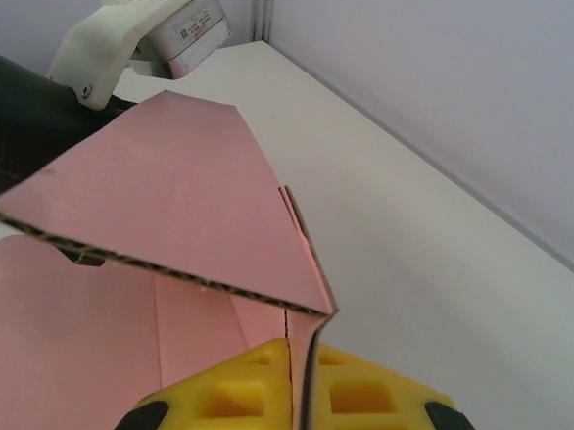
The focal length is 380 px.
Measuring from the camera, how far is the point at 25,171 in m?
0.155

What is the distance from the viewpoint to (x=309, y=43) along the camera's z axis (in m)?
0.762

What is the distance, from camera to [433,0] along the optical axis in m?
0.525

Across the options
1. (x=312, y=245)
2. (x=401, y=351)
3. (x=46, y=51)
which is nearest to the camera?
(x=401, y=351)

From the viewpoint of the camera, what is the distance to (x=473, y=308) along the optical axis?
0.430 meters

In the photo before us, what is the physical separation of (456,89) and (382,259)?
288mm

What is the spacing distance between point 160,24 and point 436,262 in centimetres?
40.5

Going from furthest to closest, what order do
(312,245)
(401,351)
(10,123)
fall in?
(312,245)
(401,351)
(10,123)

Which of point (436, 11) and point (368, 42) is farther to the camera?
point (368, 42)

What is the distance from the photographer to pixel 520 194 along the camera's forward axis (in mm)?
539

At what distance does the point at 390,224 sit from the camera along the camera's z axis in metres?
0.498

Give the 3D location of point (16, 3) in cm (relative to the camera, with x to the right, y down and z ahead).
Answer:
(-39.9, -31.2, 56.5)

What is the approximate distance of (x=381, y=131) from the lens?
634 millimetres

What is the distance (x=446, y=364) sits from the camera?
38.2 cm

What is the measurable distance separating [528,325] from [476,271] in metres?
0.079

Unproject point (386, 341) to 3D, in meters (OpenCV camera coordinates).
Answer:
(0.102, 0.130, 0.391)

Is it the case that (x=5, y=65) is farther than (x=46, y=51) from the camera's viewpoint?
No

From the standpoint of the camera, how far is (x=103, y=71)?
0.173 metres

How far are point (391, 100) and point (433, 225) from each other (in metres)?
0.260

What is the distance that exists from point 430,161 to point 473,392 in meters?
0.362

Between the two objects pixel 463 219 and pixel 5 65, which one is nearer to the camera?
pixel 5 65

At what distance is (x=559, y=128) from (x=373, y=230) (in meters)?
0.264

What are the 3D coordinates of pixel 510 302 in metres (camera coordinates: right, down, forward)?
(0.263, 0.102, 0.441)
